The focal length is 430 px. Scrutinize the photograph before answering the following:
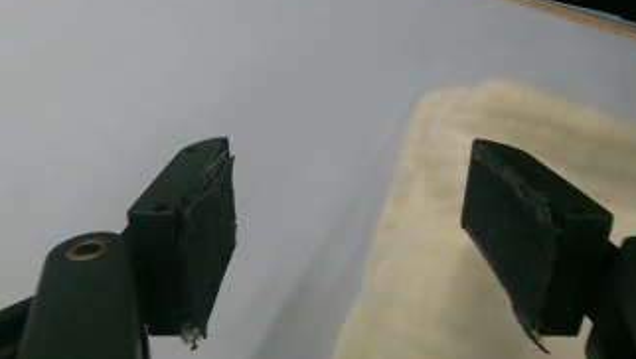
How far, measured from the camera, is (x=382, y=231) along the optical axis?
6.49 inches

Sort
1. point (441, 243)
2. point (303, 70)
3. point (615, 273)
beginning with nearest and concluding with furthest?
point (615, 273), point (441, 243), point (303, 70)

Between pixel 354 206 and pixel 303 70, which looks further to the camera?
pixel 303 70

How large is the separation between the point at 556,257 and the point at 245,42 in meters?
0.195

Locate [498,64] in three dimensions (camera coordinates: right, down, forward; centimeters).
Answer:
(9.0, -5.8, 21.3)

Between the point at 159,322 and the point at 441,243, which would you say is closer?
the point at 159,322

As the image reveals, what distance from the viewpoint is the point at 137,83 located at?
21.4 cm

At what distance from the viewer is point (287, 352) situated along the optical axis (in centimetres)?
14.3

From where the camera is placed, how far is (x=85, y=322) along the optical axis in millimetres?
57

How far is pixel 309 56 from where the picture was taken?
8.67 inches

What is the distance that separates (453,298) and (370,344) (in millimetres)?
34

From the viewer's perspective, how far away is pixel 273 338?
0.477 feet

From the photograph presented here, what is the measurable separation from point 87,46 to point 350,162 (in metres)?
0.160

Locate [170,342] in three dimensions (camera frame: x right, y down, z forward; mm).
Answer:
(-50, 56, 146)

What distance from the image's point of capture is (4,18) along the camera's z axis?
247 mm

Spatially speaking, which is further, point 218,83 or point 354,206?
point 218,83

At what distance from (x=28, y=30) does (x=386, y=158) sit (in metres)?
0.213

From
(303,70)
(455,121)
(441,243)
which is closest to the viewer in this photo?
(441,243)

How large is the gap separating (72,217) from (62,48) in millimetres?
111

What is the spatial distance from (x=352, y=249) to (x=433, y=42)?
0.412 feet

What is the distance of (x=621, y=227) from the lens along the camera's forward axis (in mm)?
160

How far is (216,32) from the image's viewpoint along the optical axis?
0.766 ft

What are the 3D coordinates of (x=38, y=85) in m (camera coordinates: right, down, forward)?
(-0.141, -0.047, 0.216)
